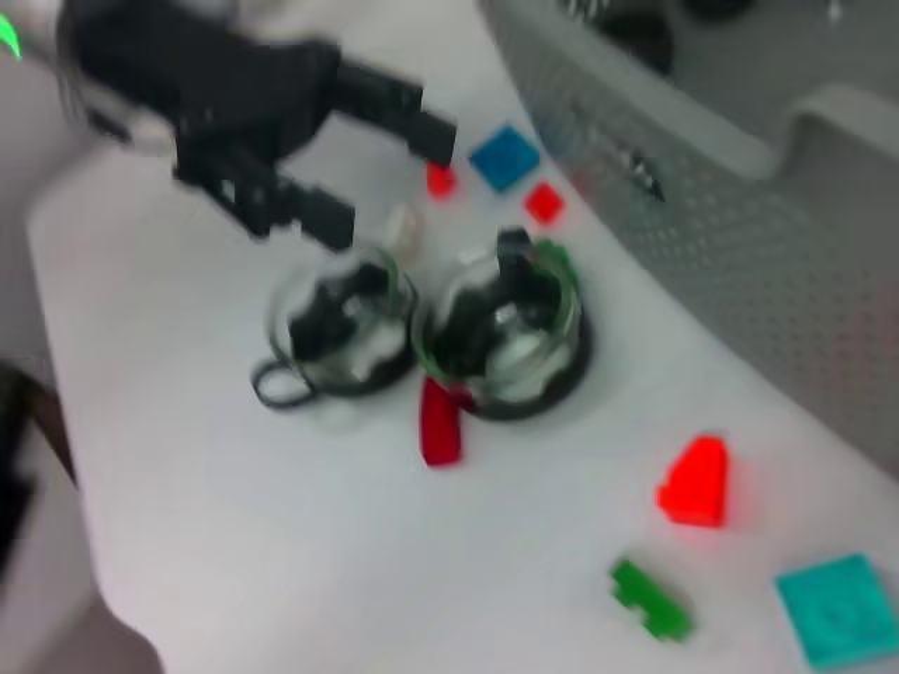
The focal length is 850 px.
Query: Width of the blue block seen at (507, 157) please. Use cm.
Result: 3.1 cm
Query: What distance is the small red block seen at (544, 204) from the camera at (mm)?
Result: 449 mm
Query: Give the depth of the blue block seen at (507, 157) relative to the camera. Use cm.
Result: 47.7 cm
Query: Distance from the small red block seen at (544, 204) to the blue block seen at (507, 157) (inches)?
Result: 1.8 in
